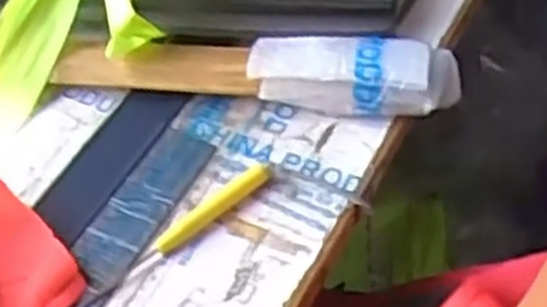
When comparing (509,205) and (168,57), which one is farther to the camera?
(509,205)

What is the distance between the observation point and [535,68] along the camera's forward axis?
84.6cm

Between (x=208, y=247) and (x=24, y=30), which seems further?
(x=24, y=30)

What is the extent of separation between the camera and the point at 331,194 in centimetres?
49.6

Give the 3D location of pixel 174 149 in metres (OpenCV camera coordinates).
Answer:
(-0.058, -0.002, 0.526)

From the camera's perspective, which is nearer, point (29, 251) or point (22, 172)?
point (29, 251)

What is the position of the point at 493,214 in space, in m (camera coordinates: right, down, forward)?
(0.258, 0.072, 1.042)

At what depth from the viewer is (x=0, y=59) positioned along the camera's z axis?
1.842ft

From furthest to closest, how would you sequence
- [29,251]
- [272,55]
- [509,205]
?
[509,205]
[272,55]
[29,251]

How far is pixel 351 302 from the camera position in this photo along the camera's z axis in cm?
56.1

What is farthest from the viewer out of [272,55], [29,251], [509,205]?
[509,205]

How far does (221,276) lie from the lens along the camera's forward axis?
0.47 meters

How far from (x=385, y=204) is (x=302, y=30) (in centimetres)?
43.4

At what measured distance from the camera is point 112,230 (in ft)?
1.62

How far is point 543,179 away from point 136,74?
63.6 centimetres

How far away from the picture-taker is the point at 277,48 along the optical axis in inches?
20.98

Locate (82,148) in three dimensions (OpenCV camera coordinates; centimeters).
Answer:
(-11.4, -0.3, 53.6)

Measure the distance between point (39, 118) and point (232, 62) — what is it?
125mm

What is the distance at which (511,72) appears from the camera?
84.8 cm

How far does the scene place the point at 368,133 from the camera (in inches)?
20.40

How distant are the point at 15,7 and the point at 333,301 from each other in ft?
0.89

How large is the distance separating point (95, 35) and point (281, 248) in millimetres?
192

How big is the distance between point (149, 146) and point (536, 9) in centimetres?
47.0
